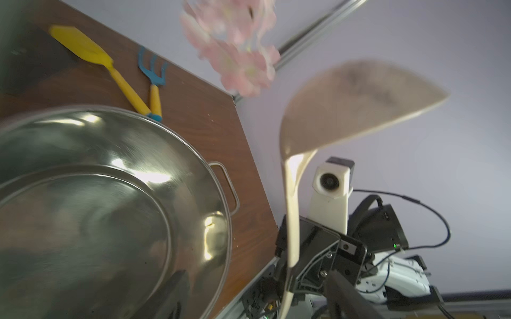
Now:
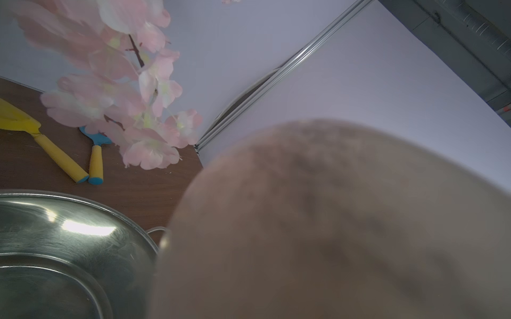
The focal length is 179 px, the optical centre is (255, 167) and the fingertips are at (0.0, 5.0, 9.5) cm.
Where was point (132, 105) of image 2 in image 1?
[239, 31]
